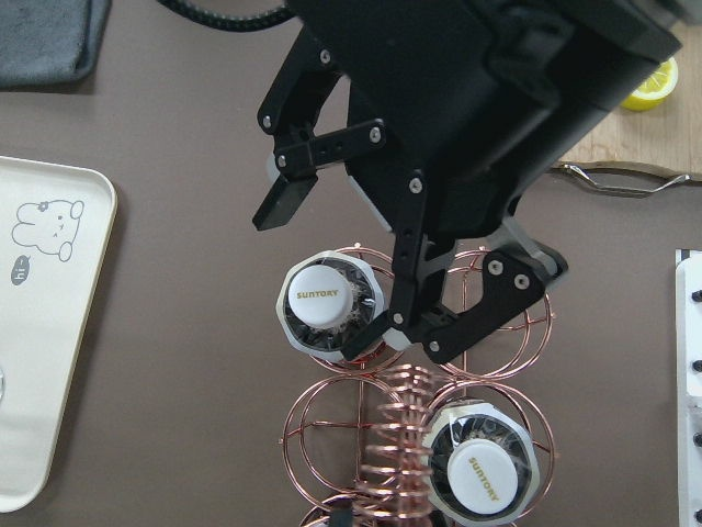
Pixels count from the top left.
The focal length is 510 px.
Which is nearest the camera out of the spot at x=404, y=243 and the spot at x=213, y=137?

The spot at x=404, y=243.

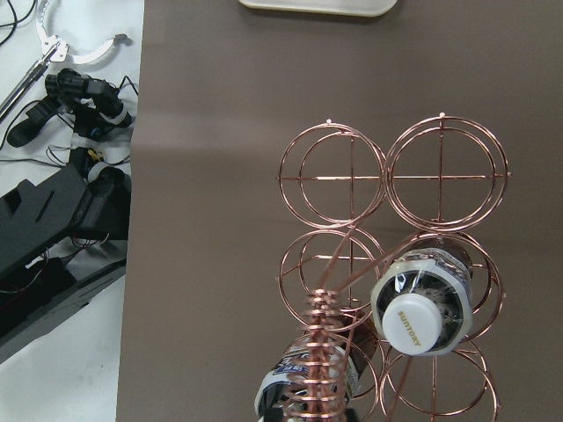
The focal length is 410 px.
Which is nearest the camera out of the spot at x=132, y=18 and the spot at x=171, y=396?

The spot at x=171, y=396.

